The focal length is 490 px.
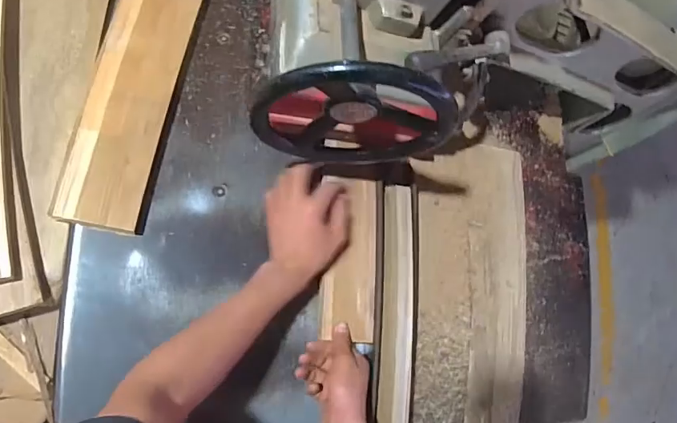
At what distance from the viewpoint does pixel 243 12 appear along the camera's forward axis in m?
0.73

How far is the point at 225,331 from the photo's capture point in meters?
0.46

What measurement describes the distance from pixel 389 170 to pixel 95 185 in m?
0.41

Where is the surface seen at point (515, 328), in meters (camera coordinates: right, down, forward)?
(0.292, 0.181, 0.747)

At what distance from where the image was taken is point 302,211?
0.61 meters

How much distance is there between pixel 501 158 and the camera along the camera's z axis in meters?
0.81

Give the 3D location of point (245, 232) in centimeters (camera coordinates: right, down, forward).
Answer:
(-12.5, 2.8, 65.2)

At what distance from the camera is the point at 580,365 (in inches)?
32.39

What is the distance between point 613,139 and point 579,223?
26.7cm

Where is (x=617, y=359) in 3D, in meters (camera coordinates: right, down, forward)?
(1.484, 0.714, 2.179)

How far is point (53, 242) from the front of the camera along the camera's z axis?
0.55 metres

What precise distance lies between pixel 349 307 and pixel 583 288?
0.52 metres

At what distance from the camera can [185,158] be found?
0.64m

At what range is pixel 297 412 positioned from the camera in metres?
0.60

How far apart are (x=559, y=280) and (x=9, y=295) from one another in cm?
88.1

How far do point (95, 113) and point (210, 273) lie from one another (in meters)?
0.26

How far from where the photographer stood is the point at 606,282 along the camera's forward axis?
221.1 cm

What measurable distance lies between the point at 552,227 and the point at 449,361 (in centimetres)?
34.4
